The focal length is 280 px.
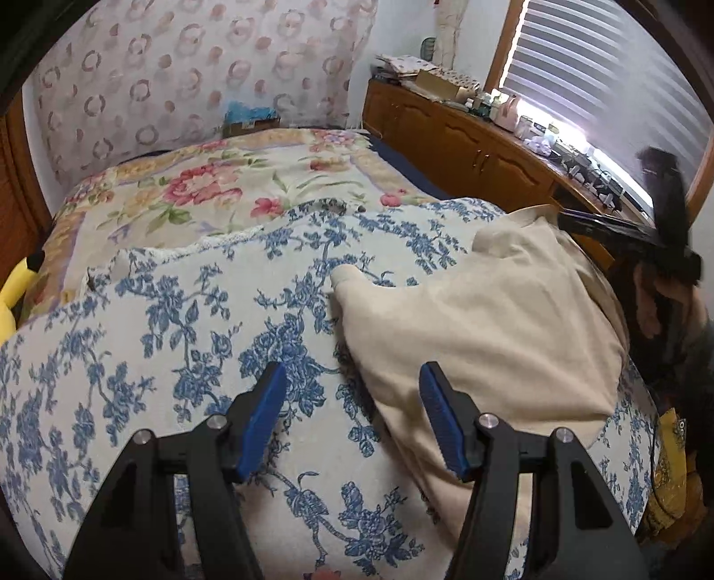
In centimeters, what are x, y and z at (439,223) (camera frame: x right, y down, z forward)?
(9.6, -8.1, 29.0)

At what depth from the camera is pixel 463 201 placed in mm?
340

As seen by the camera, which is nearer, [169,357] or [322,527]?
[322,527]

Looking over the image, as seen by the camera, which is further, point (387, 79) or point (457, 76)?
point (387, 79)

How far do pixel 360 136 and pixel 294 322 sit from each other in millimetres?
1342

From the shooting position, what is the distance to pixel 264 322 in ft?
0.576

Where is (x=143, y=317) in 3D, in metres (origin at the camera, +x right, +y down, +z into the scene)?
(-0.154, 0.016, 0.156)

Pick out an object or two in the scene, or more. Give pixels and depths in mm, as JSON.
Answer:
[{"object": "blue-flowered cover", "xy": [187, 339], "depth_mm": 155}]

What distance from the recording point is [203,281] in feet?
0.609

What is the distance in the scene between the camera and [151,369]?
136mm

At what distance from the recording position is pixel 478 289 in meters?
0.168

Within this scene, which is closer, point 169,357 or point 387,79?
point 169,357

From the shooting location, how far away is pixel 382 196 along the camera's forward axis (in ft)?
2.773

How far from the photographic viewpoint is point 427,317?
15.6cm

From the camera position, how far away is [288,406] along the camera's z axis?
0.471 ft

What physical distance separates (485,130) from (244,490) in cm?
157.2

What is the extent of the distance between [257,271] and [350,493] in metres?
0.165

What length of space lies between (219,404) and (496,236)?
0.800 feet
